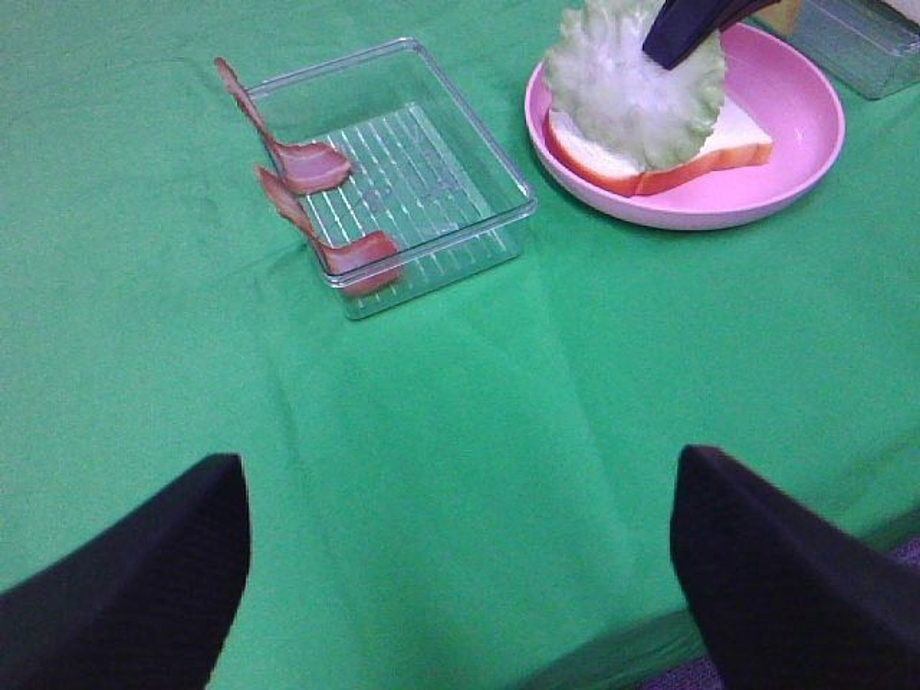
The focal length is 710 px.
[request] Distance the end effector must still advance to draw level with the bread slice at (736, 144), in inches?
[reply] approximately 15 inches
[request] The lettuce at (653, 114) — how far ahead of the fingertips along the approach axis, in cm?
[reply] approximately 36 centimeters
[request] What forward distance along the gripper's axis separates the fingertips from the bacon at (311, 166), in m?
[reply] approximately 0.40 meters
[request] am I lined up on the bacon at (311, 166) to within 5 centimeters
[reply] no
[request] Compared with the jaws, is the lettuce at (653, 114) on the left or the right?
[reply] right
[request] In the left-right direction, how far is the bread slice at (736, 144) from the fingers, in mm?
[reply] 190 millimeters to the right
